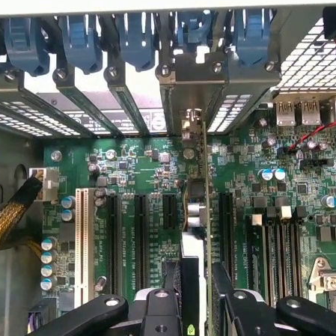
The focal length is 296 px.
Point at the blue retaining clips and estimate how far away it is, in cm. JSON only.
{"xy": [81, 40], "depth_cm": 10.2}
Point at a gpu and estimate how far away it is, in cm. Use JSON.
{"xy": [195, 201], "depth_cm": 15.6}
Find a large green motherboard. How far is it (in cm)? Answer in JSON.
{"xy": [306, 201], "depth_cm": 21.6}
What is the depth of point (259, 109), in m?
0.203
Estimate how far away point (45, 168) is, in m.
0.200
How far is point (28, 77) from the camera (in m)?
0.118
